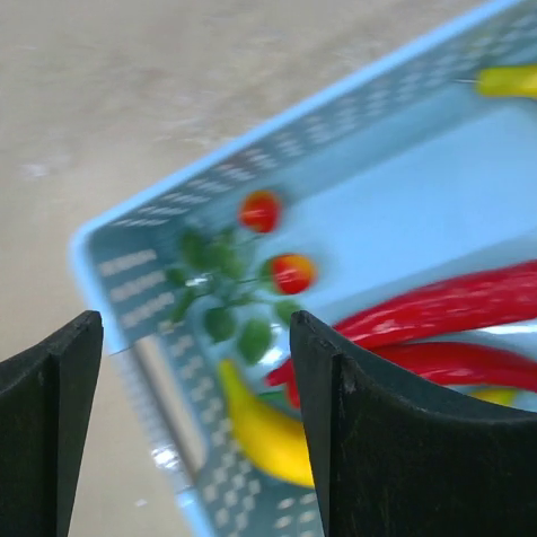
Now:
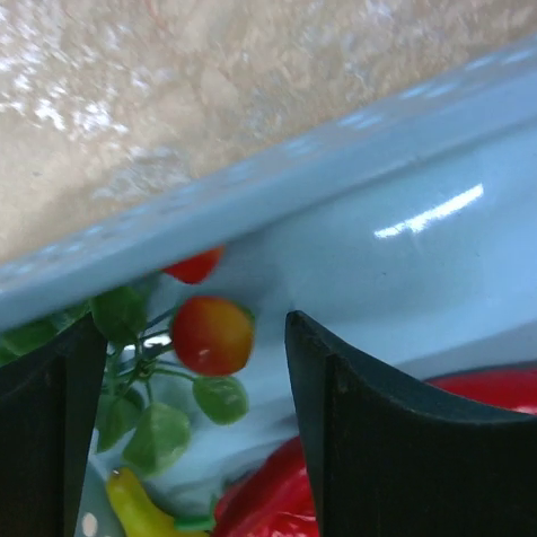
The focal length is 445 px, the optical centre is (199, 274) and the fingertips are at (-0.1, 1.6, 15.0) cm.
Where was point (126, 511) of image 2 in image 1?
[227, 383]
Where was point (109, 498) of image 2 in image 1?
[218, 375]
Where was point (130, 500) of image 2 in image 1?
[231, 378]
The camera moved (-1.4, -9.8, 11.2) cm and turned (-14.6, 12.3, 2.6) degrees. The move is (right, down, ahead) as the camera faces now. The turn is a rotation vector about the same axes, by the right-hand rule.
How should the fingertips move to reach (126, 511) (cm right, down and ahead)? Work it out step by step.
In image 1: (227, 383)
Lens distortion: small
With the camera's turn undone = (227, 383) rotated by (14.6, -12.3, -2.6) degrees = (133, 268)
Disparity in y = 268 - 511 = -243 px
Pixels from centre = 268 - 274 = -6 px
Depth = (focal length · move down - pixels from centre · move ahead) / disparity = (445 · (-9.8) - (-6) · 11.2) / (-243) = (-4361 - (-67.2)) / (-243) = -4293.8 / (-243) = 17.7 cm
Right of the camera = (x - centre x) · depth / focal length = (126 - 199) · 17.7 / 445 = -2.9 cm
Down from the camera = (y - centre y) · depth / focal length = (511 - 274) · 17.7 / 445 = 9.4 cm
From the fingertips = (right, down, depth) - fingertips = (-2.9, 9.4, 17.7) - (-0.1, 1.6, 15.0) = (-2.8, 7.8, 2.7) cm
Between the fingers? no
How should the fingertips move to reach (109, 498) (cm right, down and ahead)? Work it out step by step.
In image 1: (218, 375)
Lens distortion: small
With the camera's turn undone = (218, 375) rotated by (14.6, -12.3, -2.6) degrees = (124, 261)
Disparity in y = 261 - 498 = -237 px
Pixels from centre = 261 - 274 = -13 px
Depth = (focal length · move down - pixels from centre · move ahead) / disparity = (445 · (-9.8) - (-13) · 11.2) / (-237) = (-4361 - (-145.6)) / (-237) = -4215.4 / (-237) = 17.8 cm
Right of the camera = (x - centre x) · depth / focal length = (109 - 199) · 17.8 / 445 = -3.6 cm
Down from the camera = (y - centre y) · depth / focal length = (498 - 274) · 17.8 / 445 = 9.0 cm
From the fingertips = (right, down, depth) - fingertips = (-3.6, 9.0, 17.8) - (-0.1, 1.6, 15.0) = (-3.5, 7.4, 2.8) cm
Between the fingers? no
